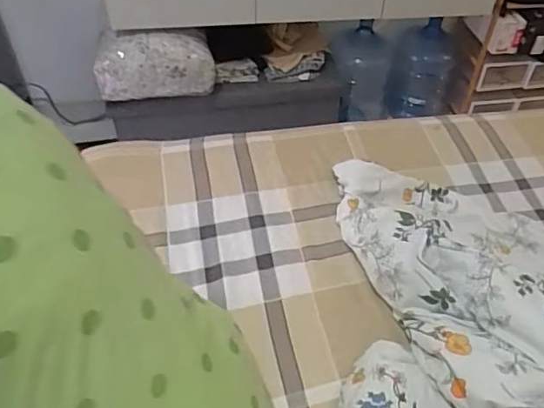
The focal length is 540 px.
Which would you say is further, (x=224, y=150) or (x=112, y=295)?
(x=224, y=150)

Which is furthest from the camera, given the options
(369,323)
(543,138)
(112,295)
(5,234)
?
(543,138)

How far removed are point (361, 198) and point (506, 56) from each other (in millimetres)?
1104

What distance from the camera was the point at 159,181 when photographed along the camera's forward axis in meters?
1.122

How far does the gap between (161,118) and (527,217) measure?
114.9 centimetres

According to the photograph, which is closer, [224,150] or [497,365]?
[497,365]

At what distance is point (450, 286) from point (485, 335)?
0.096 m

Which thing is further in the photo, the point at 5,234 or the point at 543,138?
the point at 543,138

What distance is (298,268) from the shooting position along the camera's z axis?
3.293ft

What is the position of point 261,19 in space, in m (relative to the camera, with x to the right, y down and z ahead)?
(-0.025, -0.538, 1.530)

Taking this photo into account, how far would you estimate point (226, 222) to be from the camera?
107.2 cm

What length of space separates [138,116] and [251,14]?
0.488 meters

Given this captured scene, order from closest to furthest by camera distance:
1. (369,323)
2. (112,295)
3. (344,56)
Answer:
1. (112,295)
2. (369,323)
3. (344,56)

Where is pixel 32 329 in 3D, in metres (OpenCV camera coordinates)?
(-0.189, 0.098, 0.484)

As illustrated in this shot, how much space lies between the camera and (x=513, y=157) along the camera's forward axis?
1.177m

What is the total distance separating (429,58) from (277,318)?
127.2 cm

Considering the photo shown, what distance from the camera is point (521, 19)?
1.671 meters

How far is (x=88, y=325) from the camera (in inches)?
20.43

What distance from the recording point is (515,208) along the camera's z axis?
110.2 cm

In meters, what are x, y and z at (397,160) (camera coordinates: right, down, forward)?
(0.289, -0.101, 1.191)

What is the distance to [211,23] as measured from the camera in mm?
1543

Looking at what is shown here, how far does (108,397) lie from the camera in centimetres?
53.2

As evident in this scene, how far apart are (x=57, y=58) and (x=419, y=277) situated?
4.645 ft
